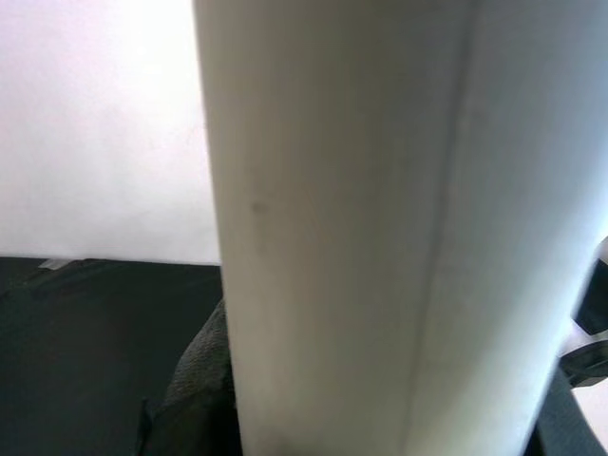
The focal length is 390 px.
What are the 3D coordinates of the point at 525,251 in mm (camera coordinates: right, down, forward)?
(28, 3, 50)

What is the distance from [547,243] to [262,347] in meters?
0.043

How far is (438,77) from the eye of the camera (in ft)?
0.136

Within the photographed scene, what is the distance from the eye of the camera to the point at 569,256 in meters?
0.053

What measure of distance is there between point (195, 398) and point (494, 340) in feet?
0.160

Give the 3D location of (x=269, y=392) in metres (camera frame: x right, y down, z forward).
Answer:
(-0.006, 0.027, 0.063)

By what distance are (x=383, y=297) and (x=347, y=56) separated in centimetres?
3.0

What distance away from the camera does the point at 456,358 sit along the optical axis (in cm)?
5.5

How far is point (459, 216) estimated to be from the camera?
0.155ft

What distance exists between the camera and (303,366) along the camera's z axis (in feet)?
0.191

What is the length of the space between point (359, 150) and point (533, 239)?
0.025 m

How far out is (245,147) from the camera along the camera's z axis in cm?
5.0

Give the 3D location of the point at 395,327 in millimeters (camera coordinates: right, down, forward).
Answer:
(12, 14, 53)

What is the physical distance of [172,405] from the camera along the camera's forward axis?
0.065 meters

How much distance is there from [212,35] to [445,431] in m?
0.066

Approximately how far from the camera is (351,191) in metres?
0.047

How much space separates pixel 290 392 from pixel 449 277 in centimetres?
3.1

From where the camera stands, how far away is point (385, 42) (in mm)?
40
